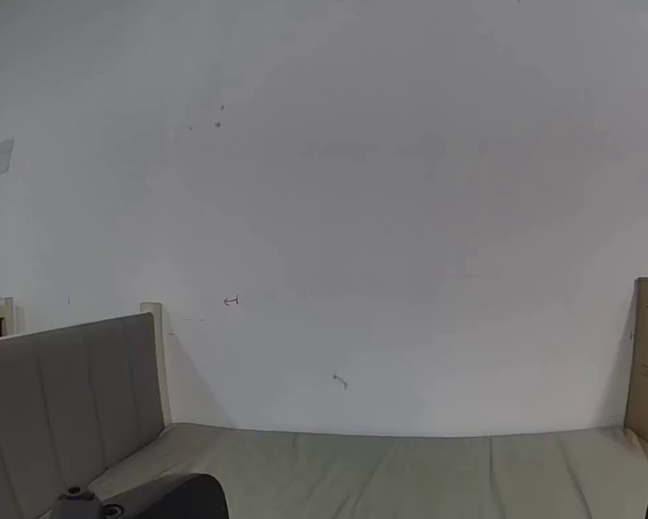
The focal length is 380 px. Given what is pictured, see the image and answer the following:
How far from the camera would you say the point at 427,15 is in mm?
1073

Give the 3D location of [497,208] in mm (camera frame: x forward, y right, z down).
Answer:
(1003, 490, -157)

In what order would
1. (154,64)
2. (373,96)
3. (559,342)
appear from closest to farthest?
(559,342) < (373,96) < (154,64)

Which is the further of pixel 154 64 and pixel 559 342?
pixel 154 64

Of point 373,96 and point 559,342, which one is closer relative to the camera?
point 559,342

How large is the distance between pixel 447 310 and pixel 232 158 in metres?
0.808

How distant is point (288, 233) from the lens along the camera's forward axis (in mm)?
1128

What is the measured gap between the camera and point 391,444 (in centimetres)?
96.8

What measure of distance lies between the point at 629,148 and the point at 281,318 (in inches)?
48.56

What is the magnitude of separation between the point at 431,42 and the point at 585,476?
1.325m

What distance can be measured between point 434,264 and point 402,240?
0.112 metres

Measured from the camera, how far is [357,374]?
106.8 cm

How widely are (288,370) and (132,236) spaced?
27.92 inches

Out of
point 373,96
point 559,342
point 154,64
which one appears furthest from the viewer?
point 154,64

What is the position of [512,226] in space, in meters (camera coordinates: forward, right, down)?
(0.991, 0.534, -0.104)

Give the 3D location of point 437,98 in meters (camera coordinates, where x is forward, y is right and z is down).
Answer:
(1.054, 0.315, -0.496)

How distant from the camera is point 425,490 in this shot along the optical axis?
70.6 centimetres

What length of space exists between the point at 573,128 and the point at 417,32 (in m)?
0.589

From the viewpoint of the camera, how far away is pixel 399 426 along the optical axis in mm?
1035

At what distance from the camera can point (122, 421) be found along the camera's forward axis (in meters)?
0.922

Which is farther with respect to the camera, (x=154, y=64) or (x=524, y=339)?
(x=154, y=64)

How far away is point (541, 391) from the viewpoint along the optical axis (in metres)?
0.949

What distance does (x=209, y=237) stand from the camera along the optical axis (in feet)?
3.881
